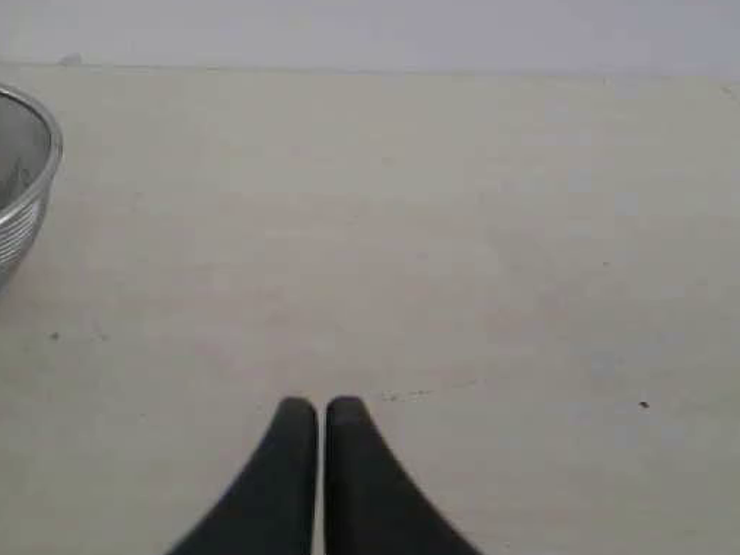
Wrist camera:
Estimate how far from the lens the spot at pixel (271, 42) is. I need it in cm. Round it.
63 centimetres.

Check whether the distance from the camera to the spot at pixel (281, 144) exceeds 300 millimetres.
Yes.

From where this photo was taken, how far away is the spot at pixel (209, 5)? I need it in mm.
612 millimetres.

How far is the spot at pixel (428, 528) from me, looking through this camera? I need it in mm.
80 millimetres.

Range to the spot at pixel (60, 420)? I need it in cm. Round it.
31 centimetres.

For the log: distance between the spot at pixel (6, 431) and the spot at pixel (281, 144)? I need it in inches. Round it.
12 inches.

